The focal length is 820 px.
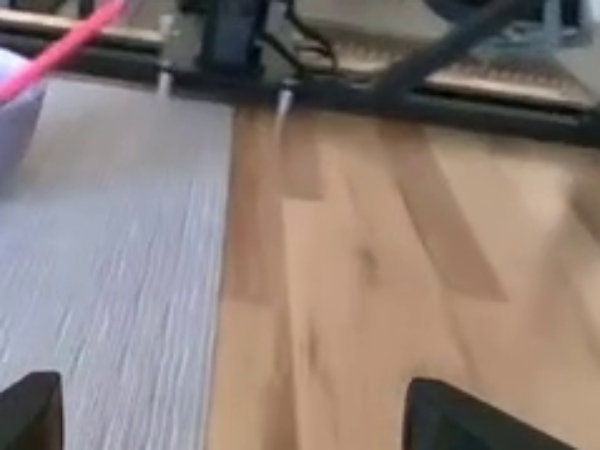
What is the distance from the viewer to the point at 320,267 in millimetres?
490

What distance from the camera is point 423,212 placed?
23.34 inches

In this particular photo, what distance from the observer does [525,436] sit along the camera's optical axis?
90mm

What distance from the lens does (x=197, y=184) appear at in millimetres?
564

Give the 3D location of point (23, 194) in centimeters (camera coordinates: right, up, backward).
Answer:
(-17.5, 1.9, -49.8)

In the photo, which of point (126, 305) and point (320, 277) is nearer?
point (126, 305)

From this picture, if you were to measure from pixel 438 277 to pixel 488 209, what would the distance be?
13.0 centimetres

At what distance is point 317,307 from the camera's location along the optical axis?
0.451 metres

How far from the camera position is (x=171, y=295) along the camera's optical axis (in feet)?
1.413

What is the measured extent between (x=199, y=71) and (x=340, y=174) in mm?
182

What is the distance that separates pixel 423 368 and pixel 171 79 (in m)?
0.409

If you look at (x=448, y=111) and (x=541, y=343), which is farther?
(x=448, y=111)

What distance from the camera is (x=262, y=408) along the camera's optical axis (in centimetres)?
36.2

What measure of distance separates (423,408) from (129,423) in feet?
0.830

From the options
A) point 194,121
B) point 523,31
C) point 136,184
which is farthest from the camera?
point 523,31

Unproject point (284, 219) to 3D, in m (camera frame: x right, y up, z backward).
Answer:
(-0.012, 0.003, -0.542)

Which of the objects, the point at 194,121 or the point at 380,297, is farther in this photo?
the point at 194,121

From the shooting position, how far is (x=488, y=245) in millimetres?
566

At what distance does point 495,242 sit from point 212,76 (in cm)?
29.6

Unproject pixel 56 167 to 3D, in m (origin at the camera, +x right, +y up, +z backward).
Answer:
(-0.168, 0.040, -0.546)

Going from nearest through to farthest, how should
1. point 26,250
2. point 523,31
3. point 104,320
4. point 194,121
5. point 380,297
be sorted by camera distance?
point 104,320 → point 26,250 → point 380,297 → point 194,121 → point 523,31

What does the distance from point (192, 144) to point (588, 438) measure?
35.3 cm

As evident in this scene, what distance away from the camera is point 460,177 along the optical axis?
66.9 cm
